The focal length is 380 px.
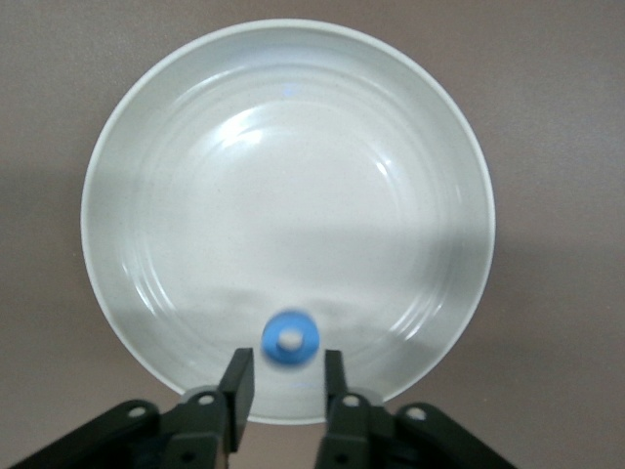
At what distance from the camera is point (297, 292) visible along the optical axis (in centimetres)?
20.8

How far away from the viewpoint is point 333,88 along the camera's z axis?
0.602 feet

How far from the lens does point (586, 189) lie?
0.205 meters

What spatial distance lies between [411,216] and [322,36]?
3.84 inches

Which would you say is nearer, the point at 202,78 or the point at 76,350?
the point at 202,78

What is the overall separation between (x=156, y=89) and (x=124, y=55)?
0.038 m

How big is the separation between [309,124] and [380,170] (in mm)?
43

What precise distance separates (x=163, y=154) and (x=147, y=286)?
70mm

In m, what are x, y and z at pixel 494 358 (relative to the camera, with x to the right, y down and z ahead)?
(0.107, 0.073, 0.223)

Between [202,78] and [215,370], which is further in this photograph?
[215,370]

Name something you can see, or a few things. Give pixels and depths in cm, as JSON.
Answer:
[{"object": "beige plate", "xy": [195, 195], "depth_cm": 19.6}]

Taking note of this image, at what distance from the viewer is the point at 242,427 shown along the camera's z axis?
13.5cm

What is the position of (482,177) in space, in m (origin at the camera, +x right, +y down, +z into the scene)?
(0.079, -0.028, 0.177)

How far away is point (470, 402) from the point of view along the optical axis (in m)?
0.228

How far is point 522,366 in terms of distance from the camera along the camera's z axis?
0.737 ft

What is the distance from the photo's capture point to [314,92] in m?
0.185

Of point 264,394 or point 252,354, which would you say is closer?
point 252,354

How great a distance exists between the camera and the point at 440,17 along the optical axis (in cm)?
18.7
